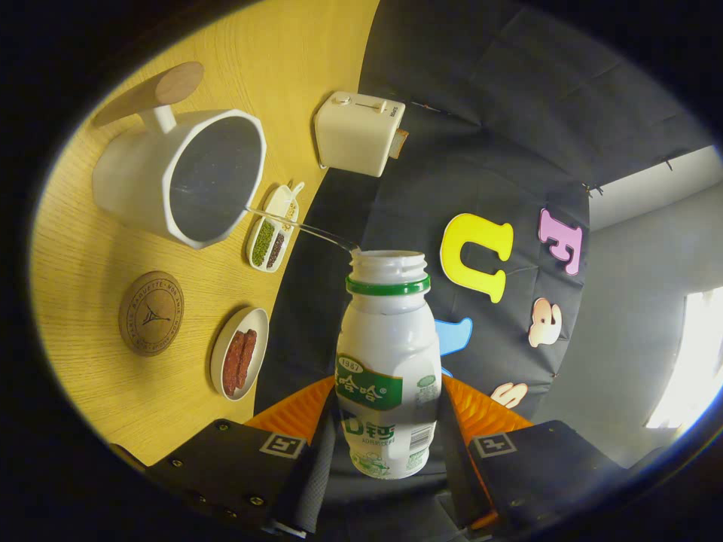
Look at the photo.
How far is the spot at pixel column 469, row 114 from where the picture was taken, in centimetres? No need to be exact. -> I'd estimate 86 cm.
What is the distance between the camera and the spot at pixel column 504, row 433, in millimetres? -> Around 58 mm.
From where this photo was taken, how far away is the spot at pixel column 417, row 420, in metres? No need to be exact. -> Roughly 0.10 m.
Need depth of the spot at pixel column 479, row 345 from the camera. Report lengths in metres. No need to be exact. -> Approximately 0.77 m.
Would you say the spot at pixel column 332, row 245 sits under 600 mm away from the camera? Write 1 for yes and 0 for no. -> 0
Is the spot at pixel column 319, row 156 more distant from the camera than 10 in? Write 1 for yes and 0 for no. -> 1
